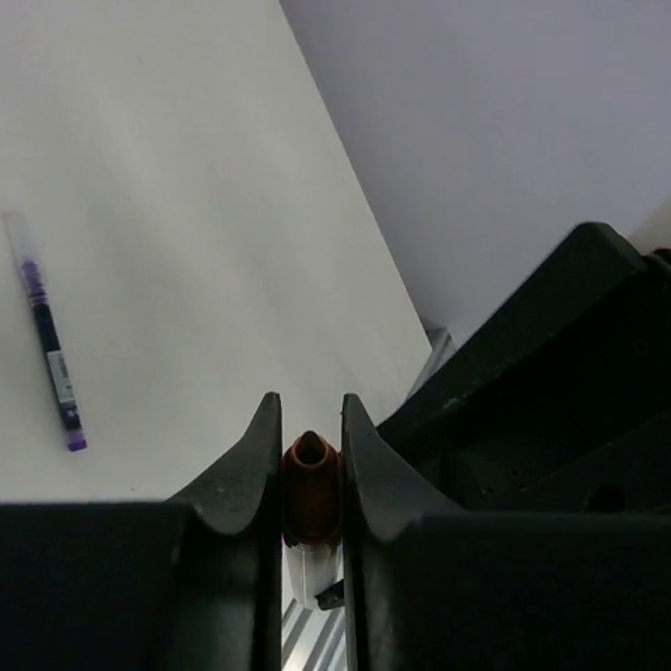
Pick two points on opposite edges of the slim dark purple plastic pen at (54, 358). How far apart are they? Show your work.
True size ≈ 14.4 cm
Edges: (13, 212), (80, 449)
Size in the image = √((80 - 13)² + (449 - 212)²) = 246 px
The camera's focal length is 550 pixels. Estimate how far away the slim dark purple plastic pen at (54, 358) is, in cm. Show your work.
Distance from the camera = focal length × true size / size in the image = 550 × 14.4 / 246 = 32.2 cm
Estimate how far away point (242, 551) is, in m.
0.056
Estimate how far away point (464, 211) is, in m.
0.732
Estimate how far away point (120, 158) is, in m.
0.394
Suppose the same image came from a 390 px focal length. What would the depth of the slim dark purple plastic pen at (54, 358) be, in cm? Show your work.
Distance from the camera = focal length × true size / size in the image = 390 × 14.4 / 246 = 22.8 cm
